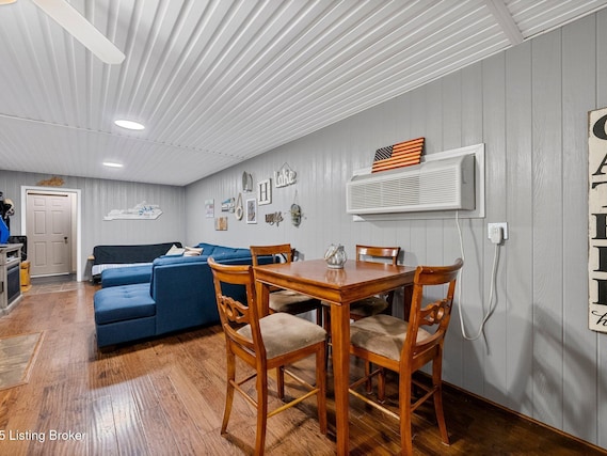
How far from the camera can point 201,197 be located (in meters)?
6.30

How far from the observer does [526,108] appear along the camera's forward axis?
1.65 meters

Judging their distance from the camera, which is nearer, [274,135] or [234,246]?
[274,135]

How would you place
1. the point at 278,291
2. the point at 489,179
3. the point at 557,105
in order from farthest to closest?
the point at 278,291
the point at 489,179
the point at 557,105

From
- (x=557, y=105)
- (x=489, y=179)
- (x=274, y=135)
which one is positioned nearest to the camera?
(x=557, y=105)

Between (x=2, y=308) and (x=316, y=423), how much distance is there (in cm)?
436

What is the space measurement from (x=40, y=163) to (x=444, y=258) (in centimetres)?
637

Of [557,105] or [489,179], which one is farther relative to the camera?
[489,179]

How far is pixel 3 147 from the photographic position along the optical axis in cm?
385

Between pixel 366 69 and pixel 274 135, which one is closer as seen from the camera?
pixel 366 69

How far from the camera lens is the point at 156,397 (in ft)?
6.32

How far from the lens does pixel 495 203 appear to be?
1783 mm

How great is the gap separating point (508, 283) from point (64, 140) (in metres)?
4.89

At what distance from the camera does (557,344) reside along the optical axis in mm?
1545

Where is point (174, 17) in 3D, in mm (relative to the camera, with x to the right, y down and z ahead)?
(-674, -1101, 1461)

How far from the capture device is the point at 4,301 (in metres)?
3.63

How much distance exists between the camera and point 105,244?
6305 millimetres

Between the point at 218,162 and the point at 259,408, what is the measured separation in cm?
412

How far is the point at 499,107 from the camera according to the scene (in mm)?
1763

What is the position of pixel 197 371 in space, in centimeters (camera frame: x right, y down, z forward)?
(-86, 117, 227)

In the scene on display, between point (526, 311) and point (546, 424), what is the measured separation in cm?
64

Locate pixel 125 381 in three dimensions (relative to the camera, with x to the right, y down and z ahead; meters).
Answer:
(-1.35, 1.16, 2.12)

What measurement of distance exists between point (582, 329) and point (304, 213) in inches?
98.4
